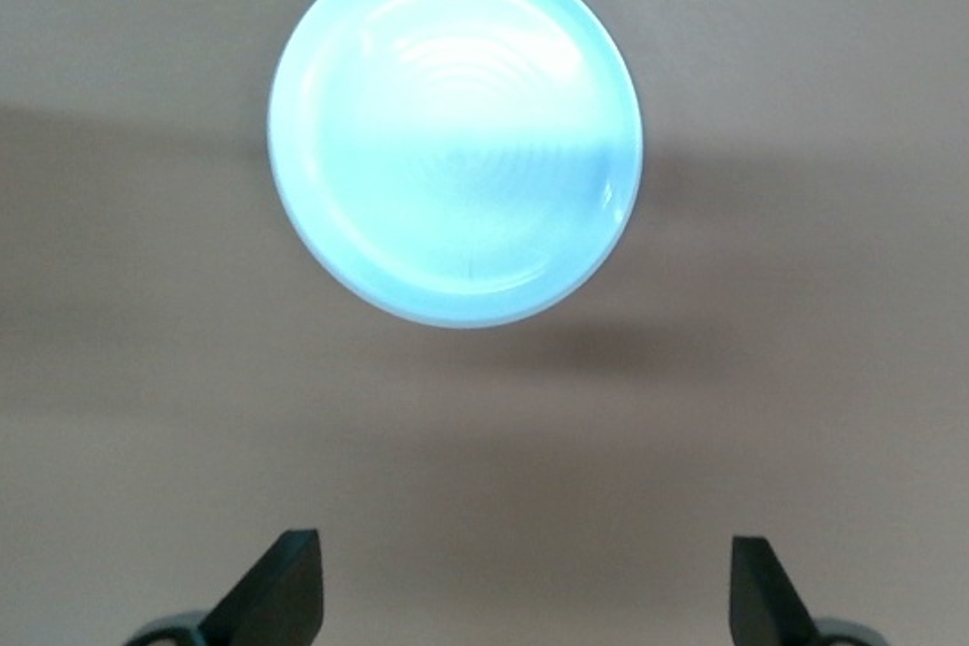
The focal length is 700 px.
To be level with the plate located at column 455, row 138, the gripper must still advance 21.9 centimeters.
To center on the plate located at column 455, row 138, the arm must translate left.
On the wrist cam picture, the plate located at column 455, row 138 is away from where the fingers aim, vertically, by 12.0 centimeters up.
